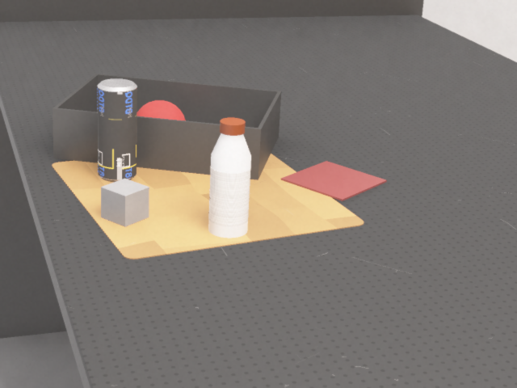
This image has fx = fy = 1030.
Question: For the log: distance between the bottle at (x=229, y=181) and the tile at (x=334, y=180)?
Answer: 0.26 meters

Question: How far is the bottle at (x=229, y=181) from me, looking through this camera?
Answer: 1.23 meters

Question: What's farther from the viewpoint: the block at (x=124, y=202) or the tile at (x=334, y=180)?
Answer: the tile

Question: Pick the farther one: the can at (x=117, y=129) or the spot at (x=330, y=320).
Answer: the can at (x=117, y=129)

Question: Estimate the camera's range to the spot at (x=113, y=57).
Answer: 2.05 meters

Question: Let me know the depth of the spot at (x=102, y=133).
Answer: 1.39 meters

